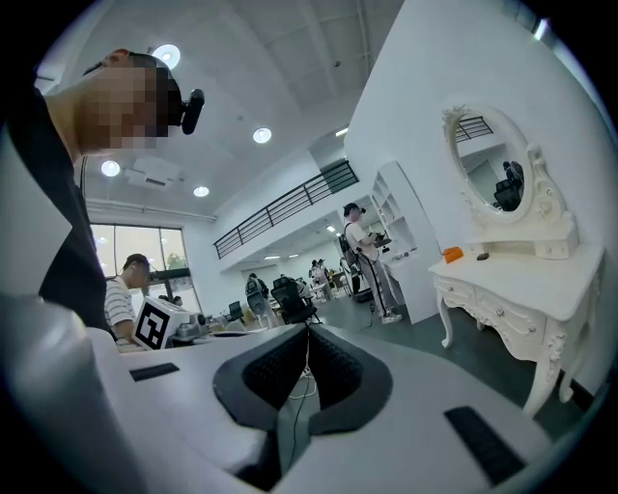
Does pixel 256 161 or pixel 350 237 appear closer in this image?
pixel 350 237

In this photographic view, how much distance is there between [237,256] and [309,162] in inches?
165.34

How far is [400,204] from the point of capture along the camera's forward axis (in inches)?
57.70

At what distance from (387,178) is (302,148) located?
431.0cm

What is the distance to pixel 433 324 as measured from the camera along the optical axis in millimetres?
1205

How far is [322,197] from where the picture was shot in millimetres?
4226

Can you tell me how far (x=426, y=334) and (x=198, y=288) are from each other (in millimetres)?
6017

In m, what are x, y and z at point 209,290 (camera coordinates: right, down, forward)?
(-3.660, 1.463, 4.623)

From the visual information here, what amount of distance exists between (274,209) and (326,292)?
124.81 inches

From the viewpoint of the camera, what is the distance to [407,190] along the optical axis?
1427 mm

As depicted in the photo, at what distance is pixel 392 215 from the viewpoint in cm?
202.3

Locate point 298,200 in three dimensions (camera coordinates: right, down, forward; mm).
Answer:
(-334, -1579, 4407)

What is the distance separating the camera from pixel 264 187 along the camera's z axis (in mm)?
4841

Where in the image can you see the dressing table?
[521,288]

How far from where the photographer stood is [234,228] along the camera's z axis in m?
5.20

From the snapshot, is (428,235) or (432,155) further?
(428,235)

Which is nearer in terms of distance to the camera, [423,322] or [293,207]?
[423,322]

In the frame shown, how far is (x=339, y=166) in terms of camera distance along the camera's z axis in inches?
161.98
